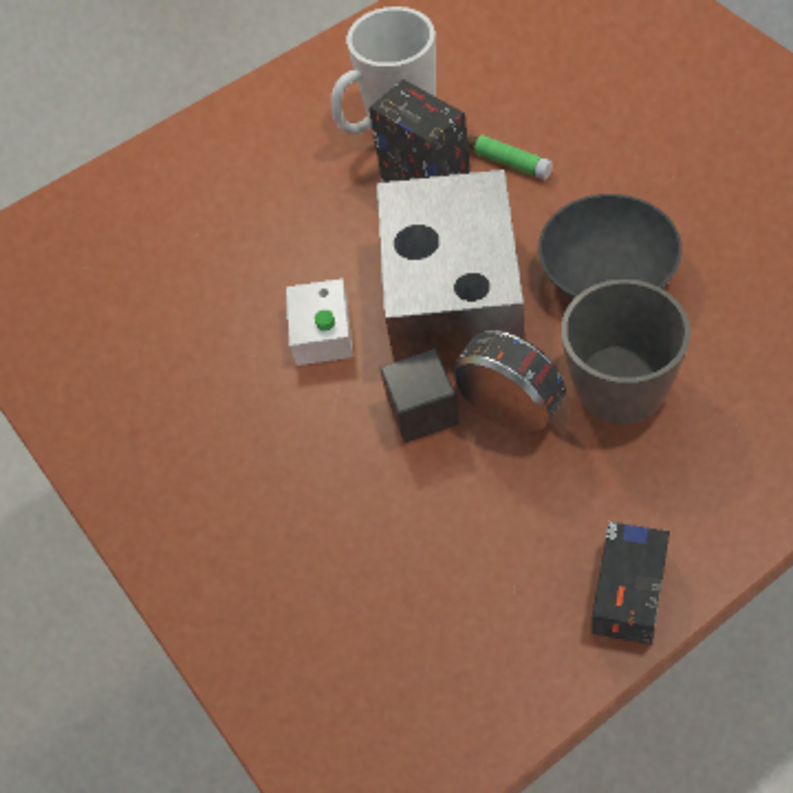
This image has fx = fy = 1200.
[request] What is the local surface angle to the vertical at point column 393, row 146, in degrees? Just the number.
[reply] 0
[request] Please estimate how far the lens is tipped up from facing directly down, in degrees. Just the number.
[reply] 34
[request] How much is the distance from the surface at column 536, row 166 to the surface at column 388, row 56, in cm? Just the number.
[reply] 18
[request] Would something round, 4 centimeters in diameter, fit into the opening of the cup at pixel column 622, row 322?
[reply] Yep
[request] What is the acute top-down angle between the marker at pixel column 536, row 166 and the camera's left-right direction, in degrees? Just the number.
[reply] 33
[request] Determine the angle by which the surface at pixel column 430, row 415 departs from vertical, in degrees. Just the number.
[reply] 1
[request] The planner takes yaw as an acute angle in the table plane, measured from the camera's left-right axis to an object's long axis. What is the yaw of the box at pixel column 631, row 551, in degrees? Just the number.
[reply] 76
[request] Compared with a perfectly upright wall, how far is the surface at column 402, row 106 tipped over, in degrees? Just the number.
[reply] 90
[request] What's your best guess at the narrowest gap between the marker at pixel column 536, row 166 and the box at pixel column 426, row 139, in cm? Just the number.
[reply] 4
